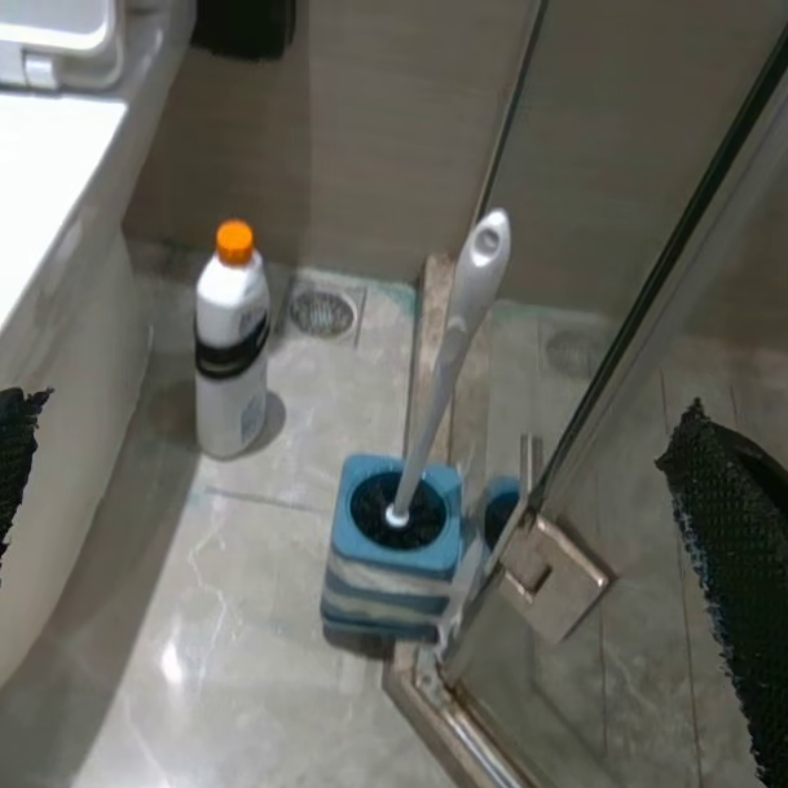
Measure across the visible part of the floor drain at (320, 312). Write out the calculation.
True span: about 8.2 cm
Edges: (288, 306), (353, 319)
Span in the image = sqrt((353 - 288)^2 + (319 - 306)^2) = 66 px
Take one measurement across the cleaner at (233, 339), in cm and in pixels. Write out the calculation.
True span: about 6.9 cm
Edges: (196, 339), (267, 339)
Span in the image = 267 - 196 = 71 px
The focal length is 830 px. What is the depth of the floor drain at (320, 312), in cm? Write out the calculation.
Distance from the camera = focal length * true span / span in the image = 830 * 8.2 / 66 = 103.1 cm
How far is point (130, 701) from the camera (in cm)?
73.8
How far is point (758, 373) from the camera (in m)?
0.324
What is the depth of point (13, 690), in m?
0.737
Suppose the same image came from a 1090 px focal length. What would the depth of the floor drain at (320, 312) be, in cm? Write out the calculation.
Distance from the camera = focal length * true span / span in the image = 1090 * 8.2 / 66 = 135.4 cm
